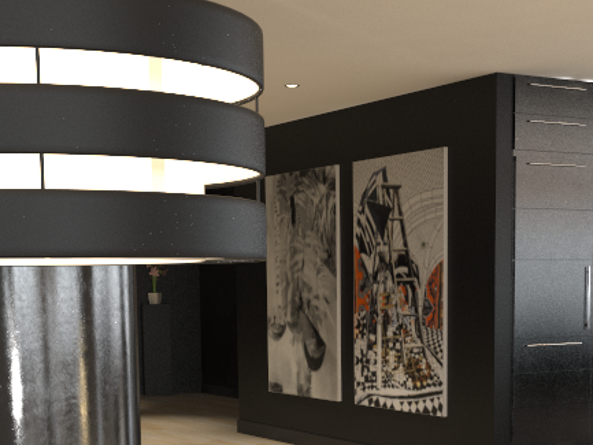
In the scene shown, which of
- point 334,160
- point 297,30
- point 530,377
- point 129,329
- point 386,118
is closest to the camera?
point 129,329

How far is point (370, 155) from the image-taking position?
939 cm

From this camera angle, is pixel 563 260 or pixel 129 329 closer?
pixel 129 329

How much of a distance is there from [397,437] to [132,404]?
5296 mm

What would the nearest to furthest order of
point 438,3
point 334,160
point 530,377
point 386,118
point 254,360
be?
1. point 438,3
2. point 530,377
3. point 386,118
4. point 334,160
5. point 254,360

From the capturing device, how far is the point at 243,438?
10748mm

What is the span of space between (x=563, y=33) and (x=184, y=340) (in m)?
9.35

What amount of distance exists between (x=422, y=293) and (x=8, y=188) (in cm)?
757

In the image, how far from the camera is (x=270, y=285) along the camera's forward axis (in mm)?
10655

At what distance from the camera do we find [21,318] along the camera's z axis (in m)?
3.77

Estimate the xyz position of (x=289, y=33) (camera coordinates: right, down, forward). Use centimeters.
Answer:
(-3, -101, 688)

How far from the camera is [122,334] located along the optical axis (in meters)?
3.92

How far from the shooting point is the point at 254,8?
6283mm

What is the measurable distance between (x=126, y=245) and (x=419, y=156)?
7.66 m

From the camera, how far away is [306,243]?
10.1 m

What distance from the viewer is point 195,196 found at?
4.15 ft

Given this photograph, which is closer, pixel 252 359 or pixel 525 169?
pixel 525 169

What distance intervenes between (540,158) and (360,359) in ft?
7.11

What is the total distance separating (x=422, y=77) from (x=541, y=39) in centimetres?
137

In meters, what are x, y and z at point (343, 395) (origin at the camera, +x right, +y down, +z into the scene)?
(0.37, 1.38, 9.66)

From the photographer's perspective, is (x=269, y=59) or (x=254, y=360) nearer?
(x=269, y=59)

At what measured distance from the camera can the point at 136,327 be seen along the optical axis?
403cm

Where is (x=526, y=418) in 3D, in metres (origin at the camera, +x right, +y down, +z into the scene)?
(1.57, 1.32, 8.14)
